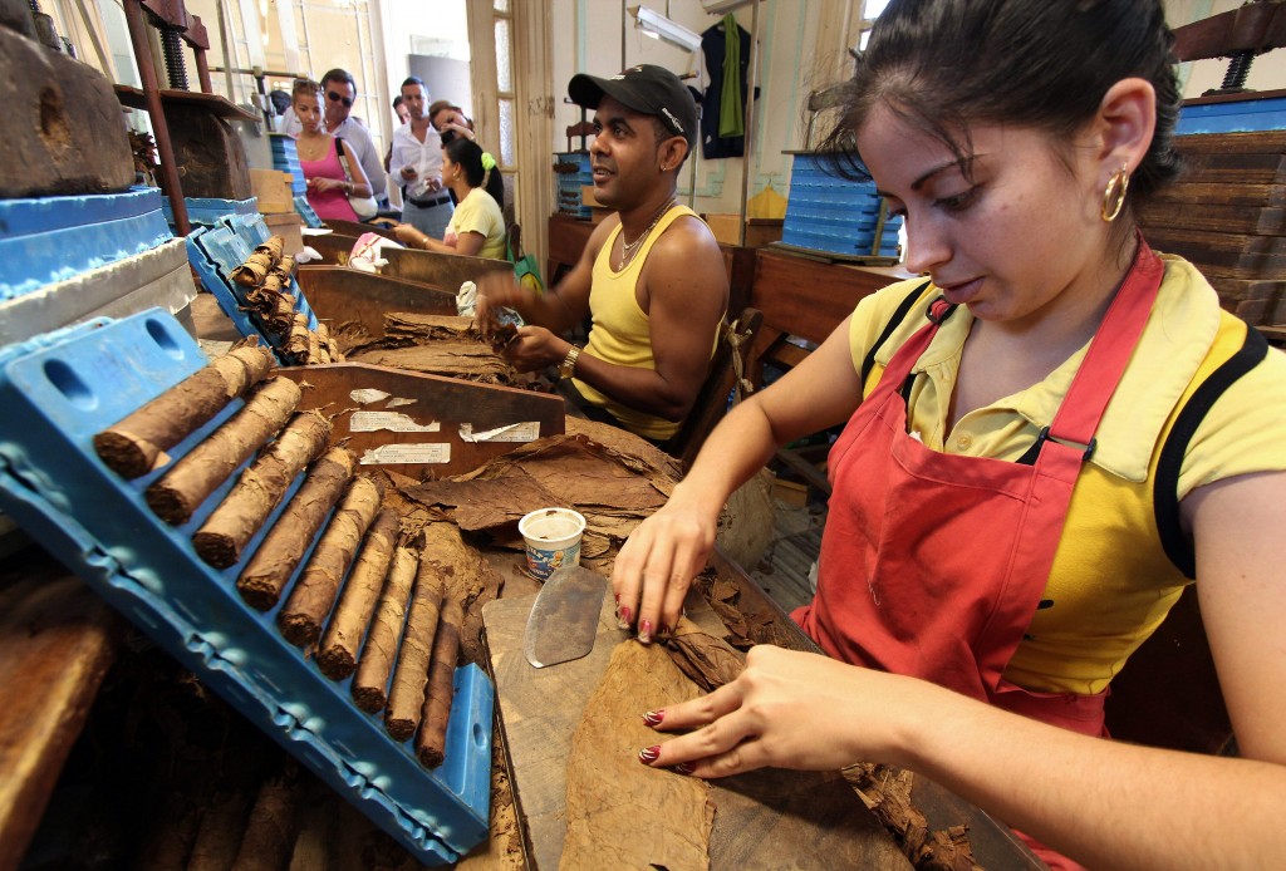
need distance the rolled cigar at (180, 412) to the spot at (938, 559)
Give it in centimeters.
About 63.9 cm
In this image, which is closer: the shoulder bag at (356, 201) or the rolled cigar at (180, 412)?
The rolled cigar
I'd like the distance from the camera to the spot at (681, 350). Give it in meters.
About 1.291 m
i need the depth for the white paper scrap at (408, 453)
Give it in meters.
About 1.001 m
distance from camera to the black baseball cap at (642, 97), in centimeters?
About 126.8 cm
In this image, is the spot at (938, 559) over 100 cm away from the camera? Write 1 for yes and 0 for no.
0
